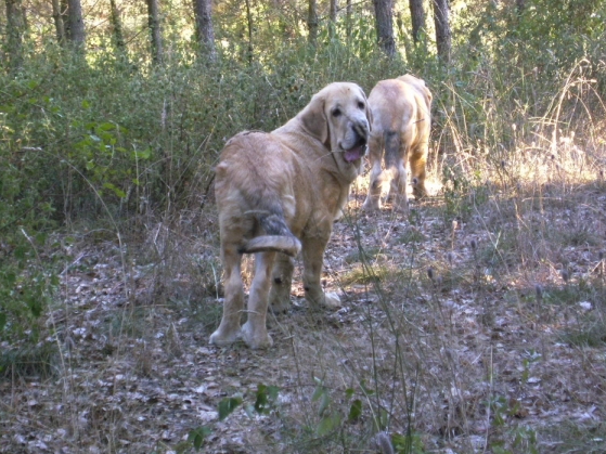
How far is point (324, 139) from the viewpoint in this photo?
21.6 feet

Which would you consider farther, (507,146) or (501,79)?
(501,79)

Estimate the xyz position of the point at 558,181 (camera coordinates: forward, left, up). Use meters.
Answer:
(9.15, -2.84, 0.50)

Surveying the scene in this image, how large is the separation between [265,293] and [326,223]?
3.01ft

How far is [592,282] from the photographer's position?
625 centimetres

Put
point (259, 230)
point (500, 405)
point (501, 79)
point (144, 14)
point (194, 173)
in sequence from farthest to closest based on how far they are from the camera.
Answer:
point (144, 14)
point (501, 79)
point (194, 173)
point (259, 230)
point (500, 405)

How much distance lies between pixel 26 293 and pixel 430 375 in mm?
2225

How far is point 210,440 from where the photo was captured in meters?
4.52

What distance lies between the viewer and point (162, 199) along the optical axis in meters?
8.66

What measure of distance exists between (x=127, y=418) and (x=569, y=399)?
251cm

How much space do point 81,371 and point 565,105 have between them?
9513 millimetres

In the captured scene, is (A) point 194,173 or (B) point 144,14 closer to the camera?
(A) point 194,173

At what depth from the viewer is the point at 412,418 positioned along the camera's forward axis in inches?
165

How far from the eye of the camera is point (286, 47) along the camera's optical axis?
12503mm

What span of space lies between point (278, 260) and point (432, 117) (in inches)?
239

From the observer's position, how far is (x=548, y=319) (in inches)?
222

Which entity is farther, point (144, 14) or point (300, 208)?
point (144, 14)

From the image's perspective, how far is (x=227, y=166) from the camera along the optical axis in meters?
5.85

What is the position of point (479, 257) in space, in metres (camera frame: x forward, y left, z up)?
(7.36, -1.58, -0.27)

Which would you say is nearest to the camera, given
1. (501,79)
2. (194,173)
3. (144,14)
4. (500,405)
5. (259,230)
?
(500,405)

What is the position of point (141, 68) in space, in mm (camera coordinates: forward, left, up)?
(10839, 2125, 2082)

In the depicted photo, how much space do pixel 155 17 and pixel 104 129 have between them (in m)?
14.5

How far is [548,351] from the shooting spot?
16.5 feet
